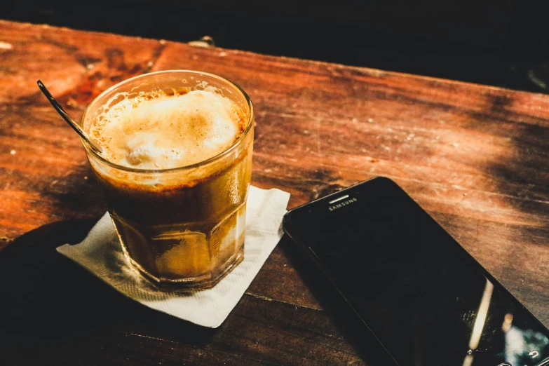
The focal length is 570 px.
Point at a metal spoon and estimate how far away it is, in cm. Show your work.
Pixel: (69, 119)
Edge pixels: (37, 81), (100, 153)
Span in the image = √((100 − 37)² + (153 − 81)²) = 96 px
Real span ≈ 4.4 cm
Distance from the camera = focal length × real span ÷ span in the image = 570 × 4.4 ÷ 96 = 26.1 cm
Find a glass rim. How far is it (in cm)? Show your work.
Pixel: (179, 167)
Edge pixels: (80, 139), (253, 114)
Span in the image = √((253 − 80)² + (139 − 114)²) = 175 px
Real span ≈ 8.3 cm
Distance from the camera = focal length × real span ÷ span in the image = 570 × 8.3 ÷ 175 = 27.0 cm
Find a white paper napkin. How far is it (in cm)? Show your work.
Pixel: (191, 302)
Edge pixels: (59, 252), (275, 245)
Span in the image = √((275 − 59)² + (252 − 245)²) = 216 px
Real span ≈ 12.0 cm
Distance from the camera = focal length × real span ÷ span in the image = 570 × 12.0 ÷ 216 = 31.7 cm
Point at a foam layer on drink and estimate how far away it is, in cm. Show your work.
Pixel: (167, 128)
Edge pixels: (92, 137), (241, 121)
Span in the image = √((241 − 92)² + (137 − 121)²) = 150 px
Real span ≈ 7.7 cm
Distance from the camera = focal length × real span ÷ span in the image = 570 × 7.7 ÷ 150 = 29.3 cm
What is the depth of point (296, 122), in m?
0.431
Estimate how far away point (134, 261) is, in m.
0.321
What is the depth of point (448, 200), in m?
0.364
